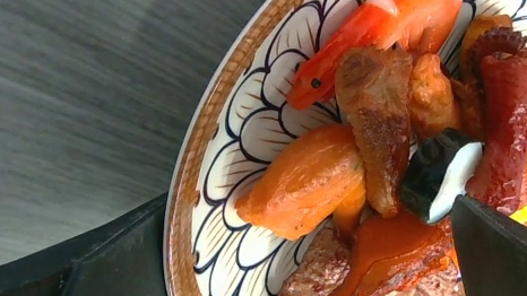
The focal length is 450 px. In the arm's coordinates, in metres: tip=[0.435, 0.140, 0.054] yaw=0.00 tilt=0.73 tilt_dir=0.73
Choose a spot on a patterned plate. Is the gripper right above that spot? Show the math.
Patterned plate: pixel (227, 266)
Going straight down, the gripper lands at: (320, 200)
Gap right in the image: about -0.028 m
Gap up in the image: about -0.027 m
Image right, in the arm's axes = (cos(yaw), sin(yaw)) = (cos(0.00), sin(0.00)) = (1.000, 0.000)
Image up, in the arm's axes = (-sin(yaw), cos(yaw)) = (0.000, 1.000)
Move = gap right * image right + gap up * image up = -0.028 * (1.000, 0.000) + (-0.027) * (0.000, 1.000) = (-0.028, -0.027) m
Target = tip + move = (0.435, 0.140) + (-0.028, -0.027) = (0.407, 0.113) m
Distance to move = sqrt((-0.028)^2 + (-0.027)^2) = 0.039 m
Lined up (within 0.02 m)? 0.039 >= 0.02, so no
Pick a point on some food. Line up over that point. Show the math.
Food: pixel (373, 77)
Going straight down, the gripper lands at: (320, 200)
Gap right in the image: about 0.008 m
Gap up in the image: about 0.044 m
Image right, in the arm's axes = (cos(yaw), sin(yaw)) = (cos(0.00), sin(0.00)) = (1.000, 0.000)
Image up, in the arm's axes = (-sin(yaw), cos(yaw)) = (0.000, 1.000)
Move = gap right * image right + gap up * image up = 0.008 * (1.000, 0.000) + 0.044 * (0.000, 1.000) = (0.008, 0.044) m
Target = tip + move = (0.435, 0.140) + (0.008, 0.044) = (0.443, 0.184) m
Distance to move = sqrt(0.008^2 + 0.044^2) = 0.045 m
Lined up before the move (within 0.02 m)? 0.045 >= 0.02, so no
